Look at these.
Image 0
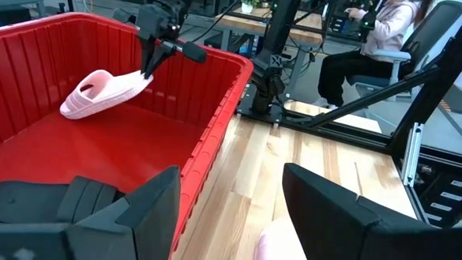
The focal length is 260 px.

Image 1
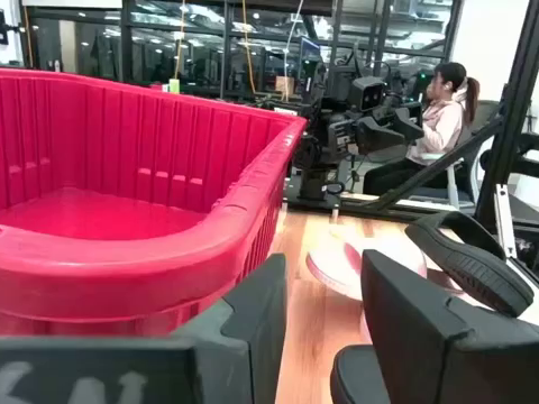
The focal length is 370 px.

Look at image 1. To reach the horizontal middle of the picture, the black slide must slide left.
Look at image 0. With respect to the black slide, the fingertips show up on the right side of the frame.
